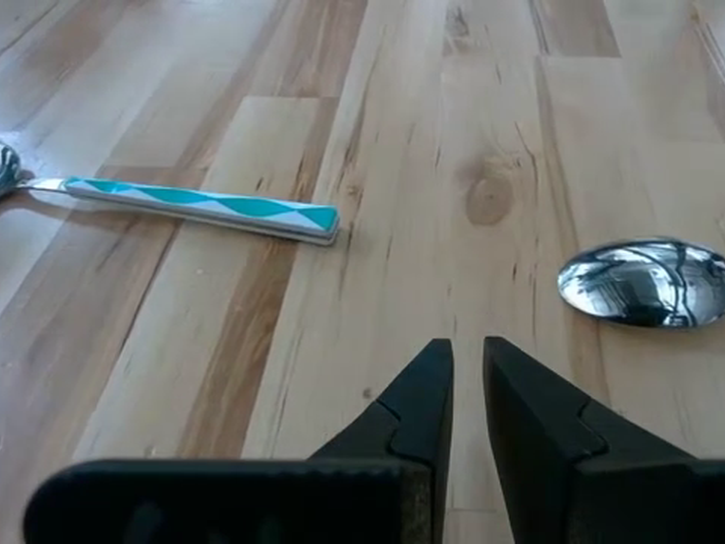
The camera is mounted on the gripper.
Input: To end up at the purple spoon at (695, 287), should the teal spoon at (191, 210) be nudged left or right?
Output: Right
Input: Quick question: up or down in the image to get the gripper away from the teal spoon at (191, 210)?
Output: Down
